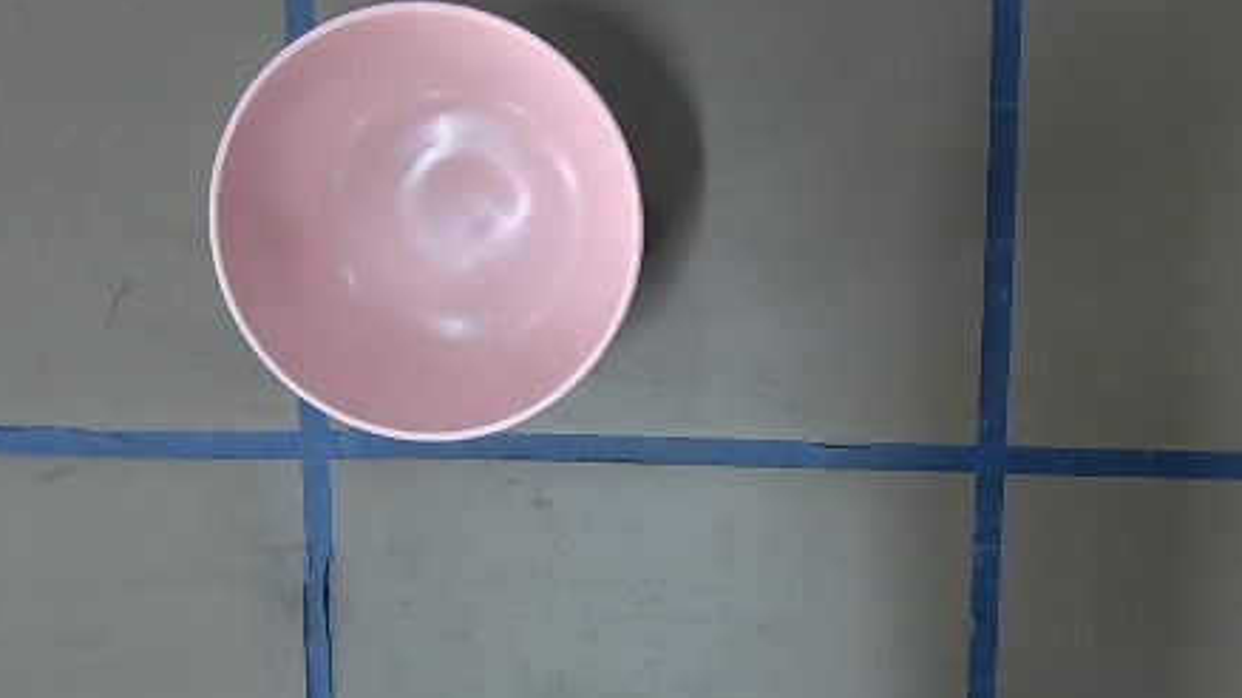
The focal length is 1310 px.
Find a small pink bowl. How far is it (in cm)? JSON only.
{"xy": [426, 208], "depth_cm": 44.9}
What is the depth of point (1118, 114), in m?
0.441
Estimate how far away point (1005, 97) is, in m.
0.443
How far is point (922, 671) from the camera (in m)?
0.469
